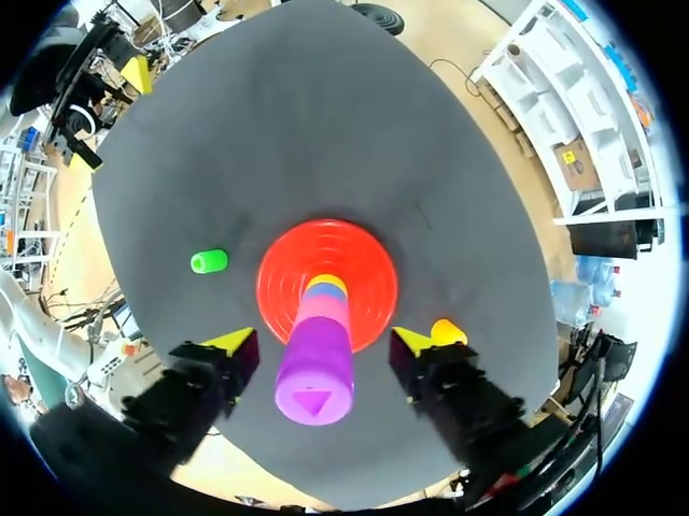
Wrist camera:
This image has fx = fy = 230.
**Quick check: how far is the point at (x=188, y=206) from the point at (x=379, y=67)? Report lengths in cm. Round it.**
36 centimetres

**How long would a straight line from the point at (x=239, y=184) to the point at (x=213, y=392) be? Report lengths in cm. Round it.**
27 centimetres

**Depth estimate for the point at (x=213, y=392), please. Report lengths in cm. Round it.**
6 centimetres

**What's the distance from my viewpoint to the point at (x=379, y=67)? Report lengths in cm. Round it.**
27 centimetres

**Camera-to-point at (x=168, y=329) range? Report lengths in cm. Round it.**
29 centimetres

